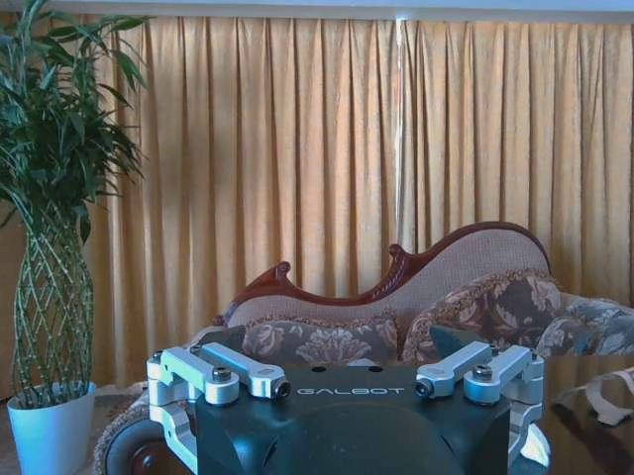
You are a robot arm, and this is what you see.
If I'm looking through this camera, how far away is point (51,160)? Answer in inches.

63.7 in.

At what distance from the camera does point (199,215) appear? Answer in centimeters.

244.3 cm.

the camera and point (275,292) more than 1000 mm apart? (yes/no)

Yes.

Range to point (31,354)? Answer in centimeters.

164.9 cm.

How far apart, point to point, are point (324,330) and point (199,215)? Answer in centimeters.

120.4 cm.

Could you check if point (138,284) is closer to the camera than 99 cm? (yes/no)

No.

